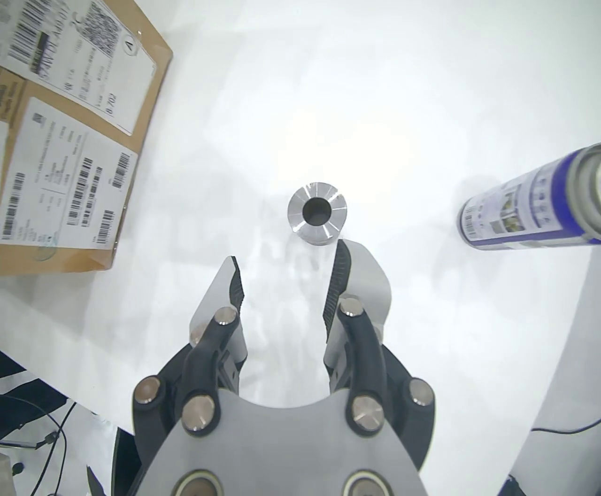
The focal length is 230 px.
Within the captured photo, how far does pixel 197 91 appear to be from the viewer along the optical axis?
0.698 ft

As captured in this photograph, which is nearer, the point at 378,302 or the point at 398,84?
the point at 378,302

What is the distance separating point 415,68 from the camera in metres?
0.179

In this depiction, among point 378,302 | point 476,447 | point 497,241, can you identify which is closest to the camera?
point 378,302

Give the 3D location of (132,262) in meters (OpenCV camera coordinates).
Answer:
(-0.164, 0.014, 0.225)

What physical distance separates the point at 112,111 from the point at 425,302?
30.5cm

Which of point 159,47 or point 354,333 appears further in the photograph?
point 159,47

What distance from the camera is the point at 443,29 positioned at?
17.4 cm

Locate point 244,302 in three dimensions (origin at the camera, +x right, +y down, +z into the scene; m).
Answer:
(-0.045, 0.050, 0.204)

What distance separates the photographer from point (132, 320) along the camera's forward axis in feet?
0.738

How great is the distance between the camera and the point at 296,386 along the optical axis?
19.7 centimetres

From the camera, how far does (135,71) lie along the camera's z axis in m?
0.186

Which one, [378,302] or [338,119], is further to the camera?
[338,119]

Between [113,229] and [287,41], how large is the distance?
243mm

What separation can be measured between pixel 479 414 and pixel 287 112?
0.983ft

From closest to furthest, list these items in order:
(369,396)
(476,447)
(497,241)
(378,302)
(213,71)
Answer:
(369,396) → (378,302) → (497,241) → (476,447) → (213,71)

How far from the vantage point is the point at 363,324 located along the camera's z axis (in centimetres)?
8.1

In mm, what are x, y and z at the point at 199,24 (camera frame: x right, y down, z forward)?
(-97, -230, 213)

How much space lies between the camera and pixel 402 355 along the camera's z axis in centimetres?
18.2

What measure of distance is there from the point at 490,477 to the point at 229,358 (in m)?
0.259

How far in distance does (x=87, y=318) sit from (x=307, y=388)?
243mm

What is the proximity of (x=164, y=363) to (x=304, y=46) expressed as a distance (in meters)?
0.326

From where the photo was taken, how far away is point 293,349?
0.197 metres
